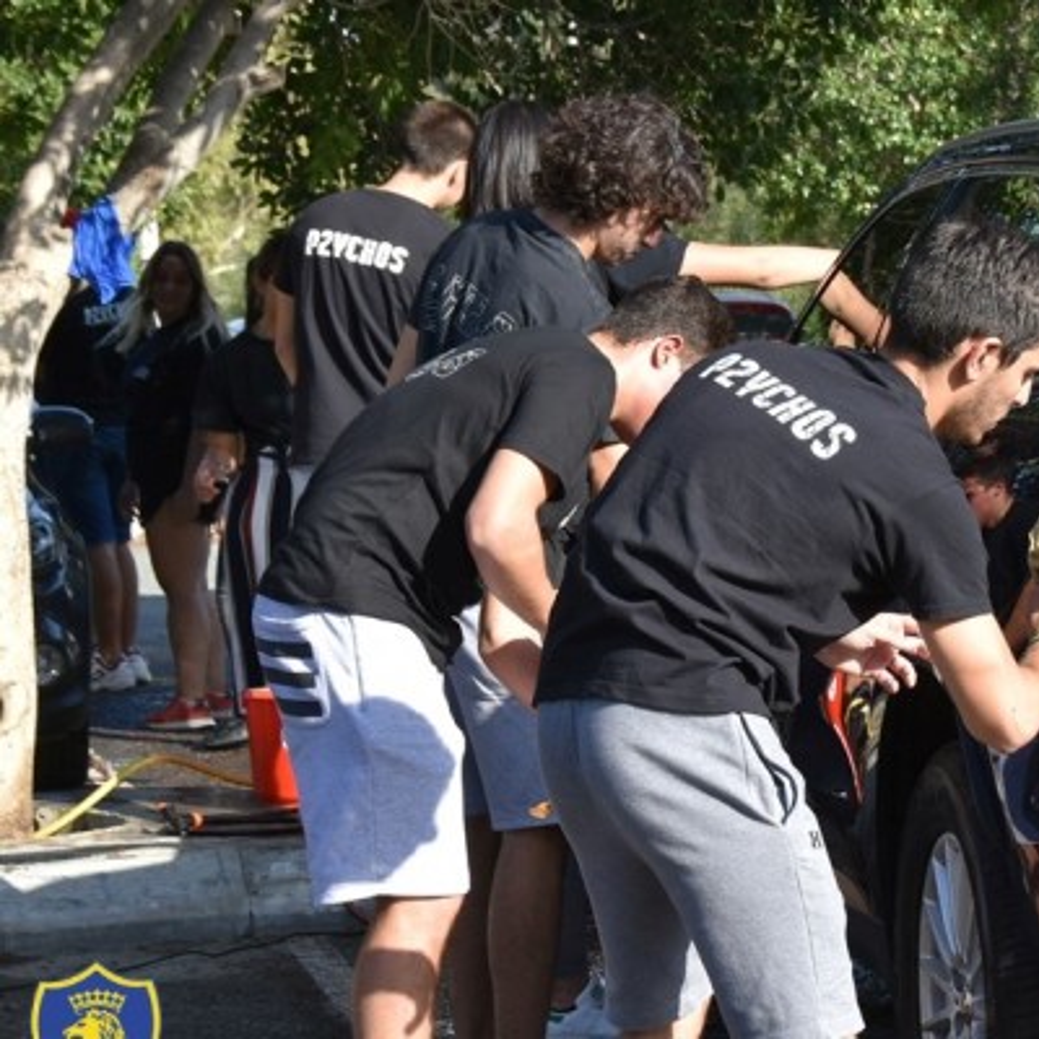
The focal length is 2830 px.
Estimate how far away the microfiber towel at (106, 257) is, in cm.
788.7
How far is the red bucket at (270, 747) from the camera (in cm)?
748.4
